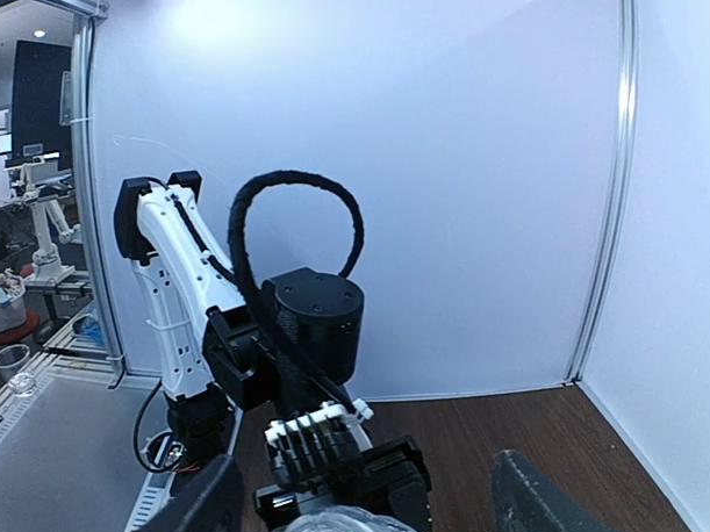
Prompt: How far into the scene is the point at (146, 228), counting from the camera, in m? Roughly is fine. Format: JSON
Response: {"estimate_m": 0.38}

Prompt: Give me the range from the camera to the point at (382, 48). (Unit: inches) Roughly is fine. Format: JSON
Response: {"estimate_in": 22}

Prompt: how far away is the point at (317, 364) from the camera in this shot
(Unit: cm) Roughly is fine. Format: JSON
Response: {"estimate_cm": 23}

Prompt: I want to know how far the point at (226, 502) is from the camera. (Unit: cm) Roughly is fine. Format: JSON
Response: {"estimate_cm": 8}

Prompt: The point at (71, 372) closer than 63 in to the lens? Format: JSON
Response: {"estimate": true}

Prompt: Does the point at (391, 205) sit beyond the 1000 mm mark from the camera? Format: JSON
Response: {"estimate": false}

